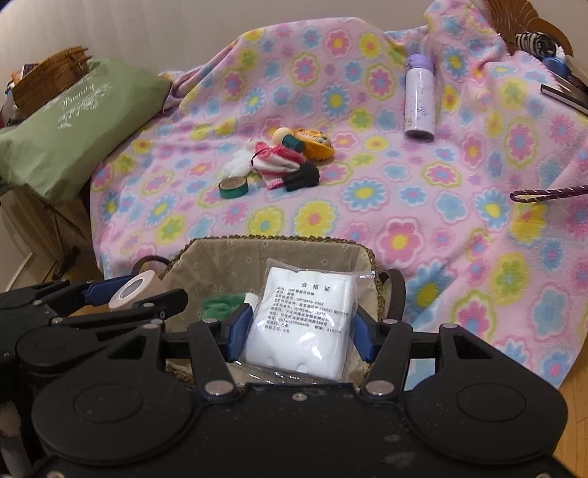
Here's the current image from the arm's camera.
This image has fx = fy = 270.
Query: The surface at (436, 420) nearer to the lens than the surface at (220, 360)?
Result: Yes.
Query: Report the depth value at the surface at (136, 51). In inches, please.
Result: 22.1 inches.
Query: camera distance: the surface at (340, 20) less than the surface at (136, 92)?
Result: Yes.
Query: how far apart the surface at (105, 106) and the surface at (220, 360)
In inches, please.
Result: 26.8 inches.
Query: How far is the surface at (405, 119) from me, looking through this camera? In inches, please.
Result: 19.1 inches.
